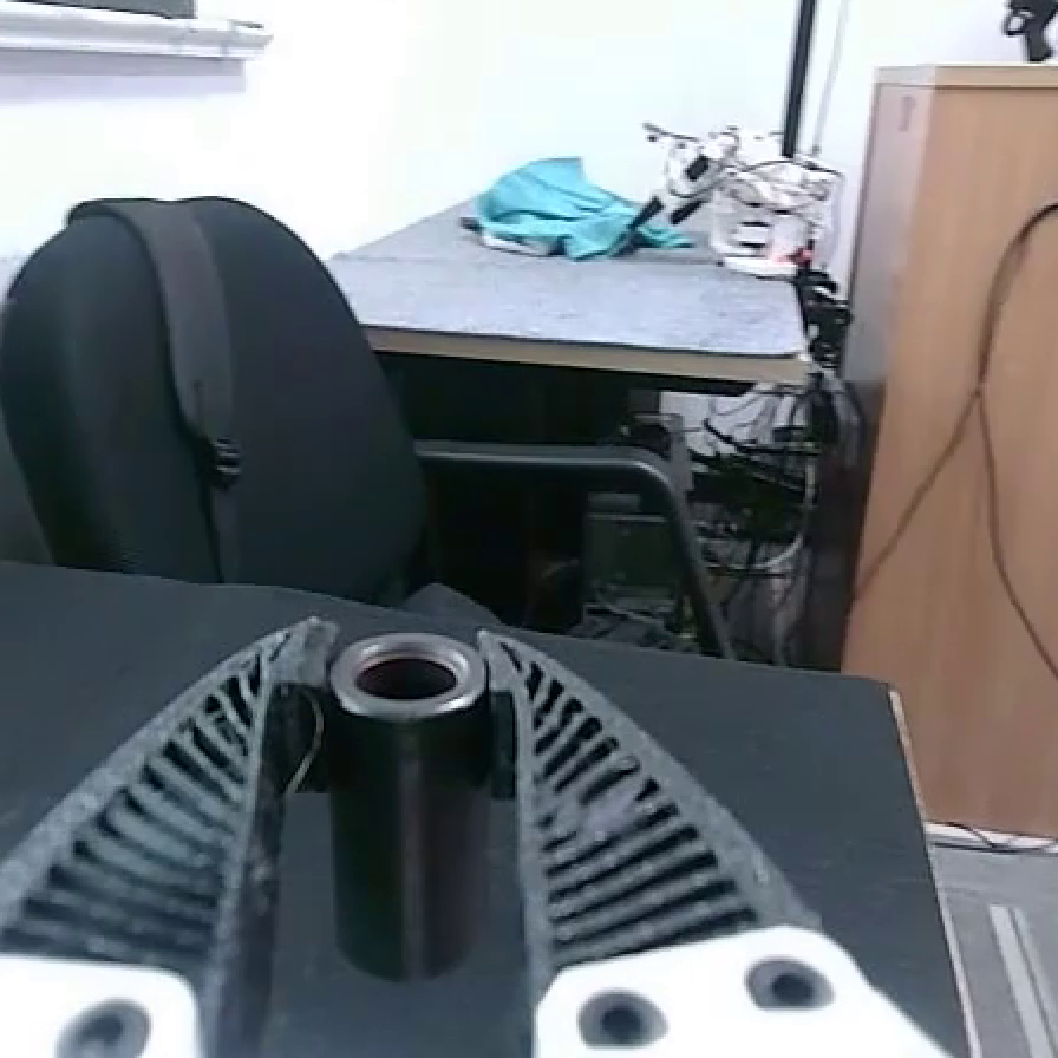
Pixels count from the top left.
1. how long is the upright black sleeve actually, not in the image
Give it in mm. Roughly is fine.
42 millimeters
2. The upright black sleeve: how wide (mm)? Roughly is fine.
18 millimeters
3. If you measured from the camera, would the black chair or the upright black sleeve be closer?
the upright black sleeve
